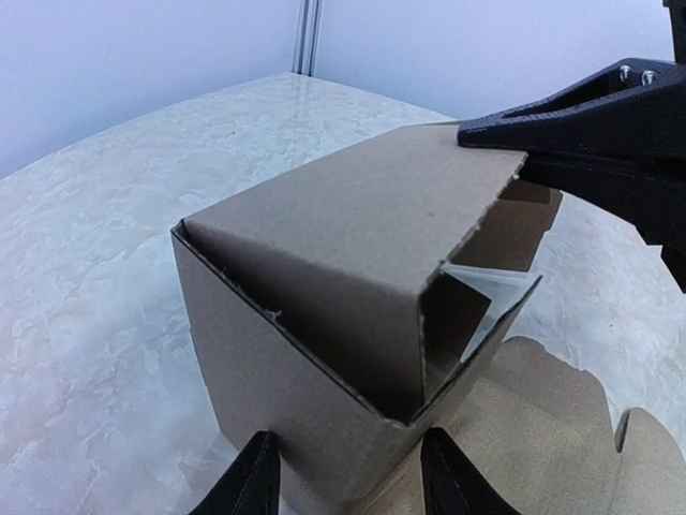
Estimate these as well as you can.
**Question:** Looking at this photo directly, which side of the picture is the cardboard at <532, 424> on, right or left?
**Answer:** right

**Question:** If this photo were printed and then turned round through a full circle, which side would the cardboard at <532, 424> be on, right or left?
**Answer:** right

